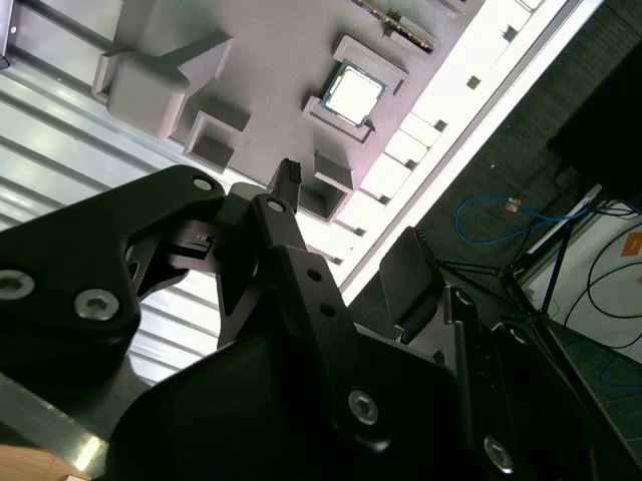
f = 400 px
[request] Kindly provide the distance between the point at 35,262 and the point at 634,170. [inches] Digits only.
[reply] 47.8
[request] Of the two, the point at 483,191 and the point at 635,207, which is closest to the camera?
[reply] point at 635,207
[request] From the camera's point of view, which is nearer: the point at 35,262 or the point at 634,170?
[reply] point at 35,262
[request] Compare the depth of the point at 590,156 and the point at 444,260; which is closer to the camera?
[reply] point at 590,156
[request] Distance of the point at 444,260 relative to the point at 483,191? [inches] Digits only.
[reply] 11.3
